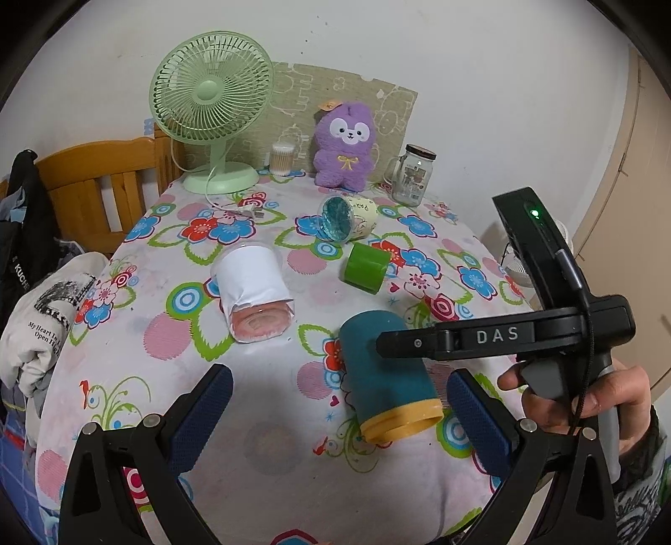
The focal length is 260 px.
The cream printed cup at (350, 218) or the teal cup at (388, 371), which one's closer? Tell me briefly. It's the teal cup.
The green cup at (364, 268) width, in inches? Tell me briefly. About 1.9 inches across.
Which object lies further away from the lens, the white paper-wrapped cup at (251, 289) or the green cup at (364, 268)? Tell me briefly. My answer is the green cup.
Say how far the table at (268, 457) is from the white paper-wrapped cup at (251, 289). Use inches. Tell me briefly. Approximately 5.4 inches.
